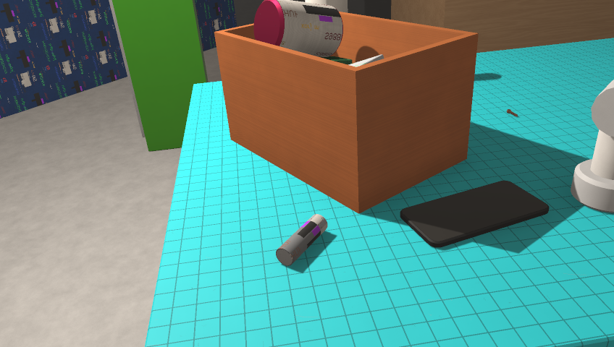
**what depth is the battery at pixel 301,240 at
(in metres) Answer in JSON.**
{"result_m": 0.508}

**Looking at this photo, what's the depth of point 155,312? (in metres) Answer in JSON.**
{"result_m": 0.456}

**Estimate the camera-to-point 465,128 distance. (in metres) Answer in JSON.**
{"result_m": 0.653}

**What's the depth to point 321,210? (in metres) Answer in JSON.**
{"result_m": 0.589}

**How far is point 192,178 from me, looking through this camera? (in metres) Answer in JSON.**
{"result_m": 0.686}

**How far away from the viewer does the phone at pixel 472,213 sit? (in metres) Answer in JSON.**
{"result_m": 0.548}

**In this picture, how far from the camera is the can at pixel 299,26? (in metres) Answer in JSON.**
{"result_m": 0.664}

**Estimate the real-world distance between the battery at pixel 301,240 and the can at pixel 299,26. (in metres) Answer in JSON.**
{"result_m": 0.308}

